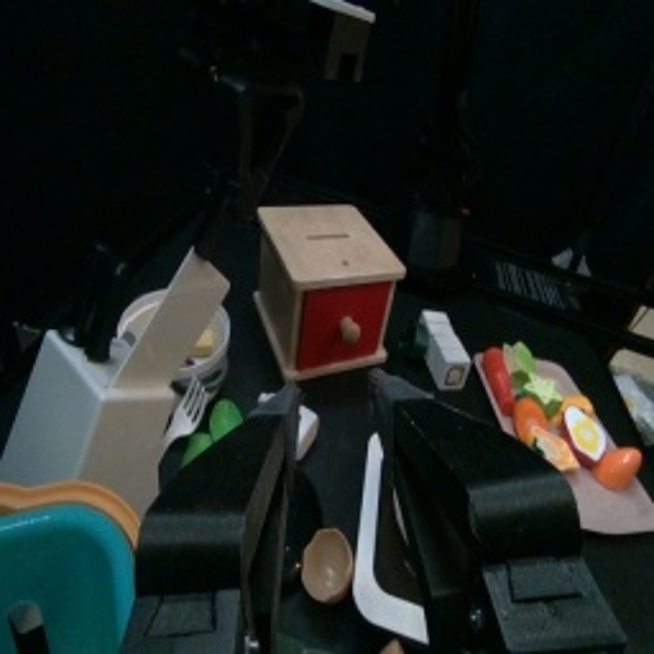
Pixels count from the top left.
Operator: I'd like the distance from the camera to point (88,514). A rough figure will do.
Robot: 21 cm.
Operator: I'd like the distance from the camera to point (80,514). A rough figure will do.
Robot: 21 cm.
Operator: I'd like the distance from the camera to point (524,31). A rough figure will do.
Robot: 73 cm.
Operator: I'd like the distance from the camera to point (318,279). A rough figure will do.
Robot: 46 cm.
